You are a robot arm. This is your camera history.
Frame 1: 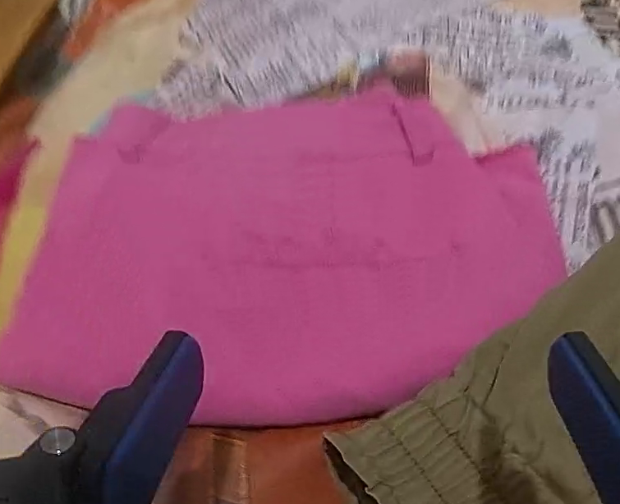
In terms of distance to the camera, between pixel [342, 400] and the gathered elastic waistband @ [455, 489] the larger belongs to pixel [342, 400].
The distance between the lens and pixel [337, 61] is 35.5 centimeters.
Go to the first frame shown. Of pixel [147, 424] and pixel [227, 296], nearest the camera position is pixel [147, 424].
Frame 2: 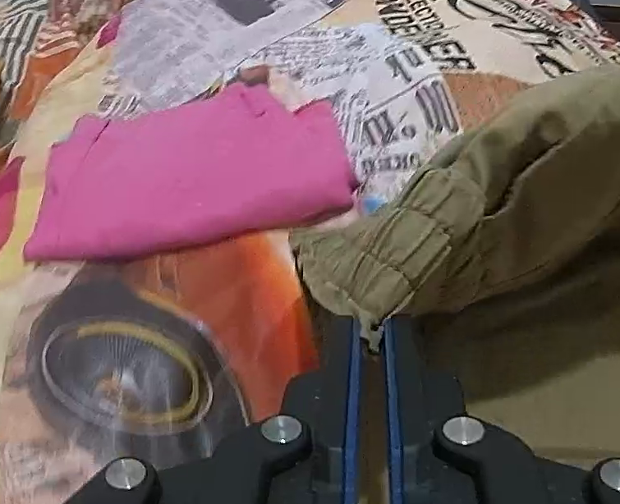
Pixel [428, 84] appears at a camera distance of 42.3 centimeters.
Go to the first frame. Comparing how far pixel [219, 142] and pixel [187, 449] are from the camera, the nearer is pixel [187, 449].
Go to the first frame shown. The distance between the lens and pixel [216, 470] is 17.4 centimeters.
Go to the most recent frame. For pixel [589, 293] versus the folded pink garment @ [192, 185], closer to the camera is pixel [589, 293].
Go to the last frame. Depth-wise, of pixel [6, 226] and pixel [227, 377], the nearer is pixel [227, 377].
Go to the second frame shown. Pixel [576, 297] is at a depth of 20.7 centimeters.
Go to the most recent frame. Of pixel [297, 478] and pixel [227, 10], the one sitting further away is pixel [227, 10].
